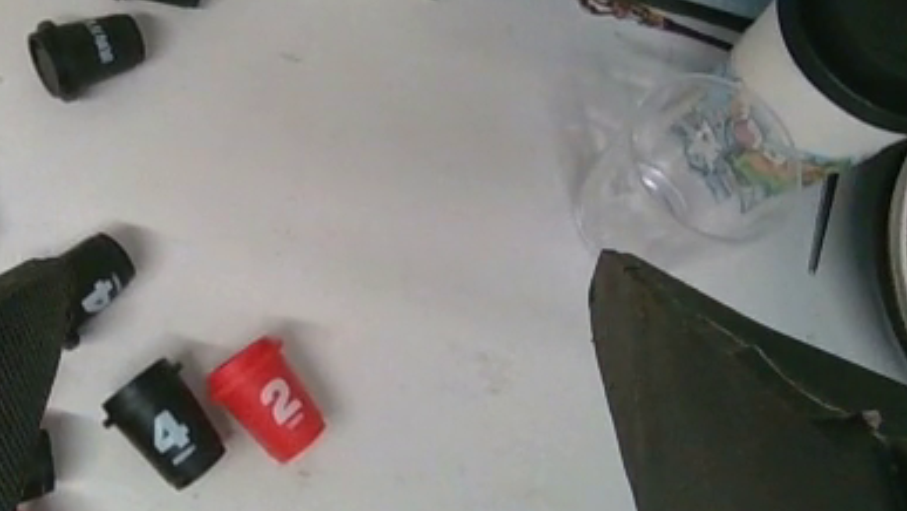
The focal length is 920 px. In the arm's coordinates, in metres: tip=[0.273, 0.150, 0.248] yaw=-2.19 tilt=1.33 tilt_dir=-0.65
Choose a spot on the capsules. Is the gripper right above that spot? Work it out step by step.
Capsules: pixel (270, 399)
Where the gripper would land: (244, 478)
Error right in the image ~ 0.008 m
Error up in the image ~ 0.024 m
Image right, in the arm's axes = (cos(yaw), sin(yaw)) = (cos(-2.19), sin(-2.19)) = (-0.580, -0.814)
Image up, in the arm's axes = (-sin(yaw), cos(yaw)) = (0.814, -0.580)
Move = error right * image right + error up * image up = 0.008 * (-0.580, -0.814) + 0.024 * (0.814, -0.580) = (0.015, -0.020) m
Target = tip + move = (0.273, 0.150) + (0.015, -0.020) = (0.288, 0.130) m
Length of the move = sqrt(0.015**2 + (-0.020)**2) = 0.025 m
Lined up (within 0.02 m)? 0.025 >= 0.02, so no
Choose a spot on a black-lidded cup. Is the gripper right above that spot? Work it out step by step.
Black-lidded cup: pixel (851, 52)
Where the gripper would land: (244, 478)
Error right in the image ~ 0.214 m
Error up in the image ~ 0.140 m
Image right, in the arm's axes = (cos(yaw), sin(yaw)) = (cos(-2.19), sin(-2.19)) = (-0.580, -0.814)
Image up, in the arm's axes = (-sin(yaw), cos(yaw)) = (0.814, -0.580)
Move = error right * image right + error up * image up = 0.214 * (-0.580, -0.814) + 0.140 * (0.814, -0.580) = (-0.010, -0.255) m
Target = tip + move = (0.273, 0.150) + (-0.010, -0.255) = (0.263, -0.105) m
Length of the move = sqrt((-0.010)**2 + (-0.255)**2) = 0.255 m
Lined up (within 0.02 m)? 0.255 >= 0.02, so no
